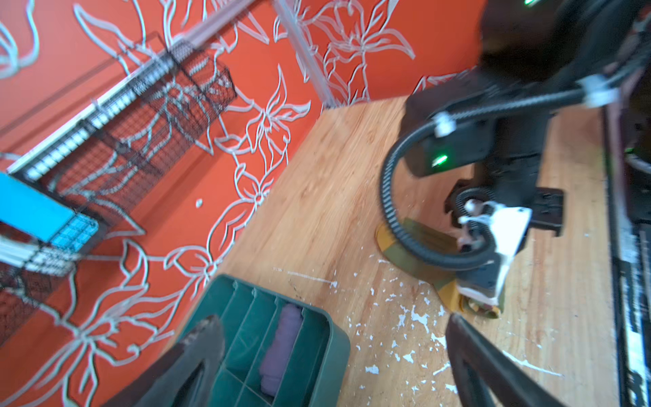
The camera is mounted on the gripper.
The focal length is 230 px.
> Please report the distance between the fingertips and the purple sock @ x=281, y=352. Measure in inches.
Roughly 11.7 in.
